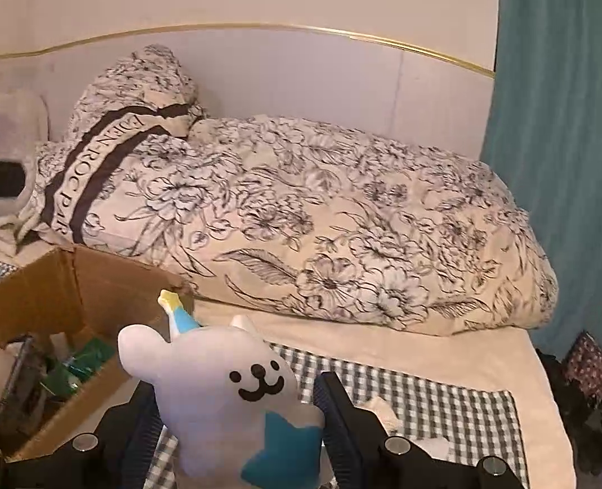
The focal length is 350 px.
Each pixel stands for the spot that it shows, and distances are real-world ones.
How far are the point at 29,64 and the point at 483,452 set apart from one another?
7.255 ft

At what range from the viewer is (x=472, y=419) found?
1.340ft

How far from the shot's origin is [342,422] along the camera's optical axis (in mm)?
86

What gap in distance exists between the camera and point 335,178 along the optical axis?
731 millimetres

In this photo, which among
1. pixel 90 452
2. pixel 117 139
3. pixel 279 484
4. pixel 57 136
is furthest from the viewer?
pixel 57 136

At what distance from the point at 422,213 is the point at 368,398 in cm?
37.1

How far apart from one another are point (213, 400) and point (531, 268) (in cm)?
74.5

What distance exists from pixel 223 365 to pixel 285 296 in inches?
18.25

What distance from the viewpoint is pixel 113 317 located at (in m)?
0.432

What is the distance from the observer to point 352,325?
580 millimetres

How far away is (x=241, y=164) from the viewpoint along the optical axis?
25.92 inches

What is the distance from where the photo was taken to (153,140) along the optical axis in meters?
0.642

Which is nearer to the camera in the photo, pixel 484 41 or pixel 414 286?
pixel 414 286

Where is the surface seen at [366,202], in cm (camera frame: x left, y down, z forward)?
(-13.3, -8.5, 68.9)

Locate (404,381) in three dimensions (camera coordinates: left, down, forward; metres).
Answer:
(-0.157, 0.192, 0.464)

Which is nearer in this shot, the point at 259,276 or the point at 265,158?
the point at 259,276

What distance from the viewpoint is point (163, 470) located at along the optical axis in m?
0.294

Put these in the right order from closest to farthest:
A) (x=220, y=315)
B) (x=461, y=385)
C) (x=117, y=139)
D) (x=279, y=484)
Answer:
(x=279, y=484), (x=461, y=385), (x=220, y=315), (x=117, y=139)

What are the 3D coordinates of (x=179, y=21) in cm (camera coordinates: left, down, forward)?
(42.3, -90.1, 110.9)

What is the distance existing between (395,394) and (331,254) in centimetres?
24.0

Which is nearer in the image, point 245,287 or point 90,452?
point 90,452

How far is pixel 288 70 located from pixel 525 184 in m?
0.961

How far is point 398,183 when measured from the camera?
740mm
